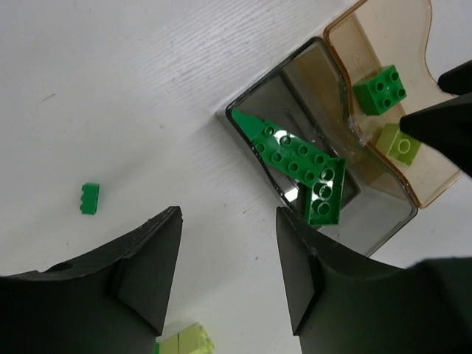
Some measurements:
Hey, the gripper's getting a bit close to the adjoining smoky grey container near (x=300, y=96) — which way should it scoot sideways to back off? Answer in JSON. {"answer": "left"}
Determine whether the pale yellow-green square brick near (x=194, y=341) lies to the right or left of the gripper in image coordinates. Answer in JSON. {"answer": "left"}
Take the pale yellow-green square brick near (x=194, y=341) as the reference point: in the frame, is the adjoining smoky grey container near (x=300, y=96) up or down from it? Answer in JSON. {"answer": "up"}
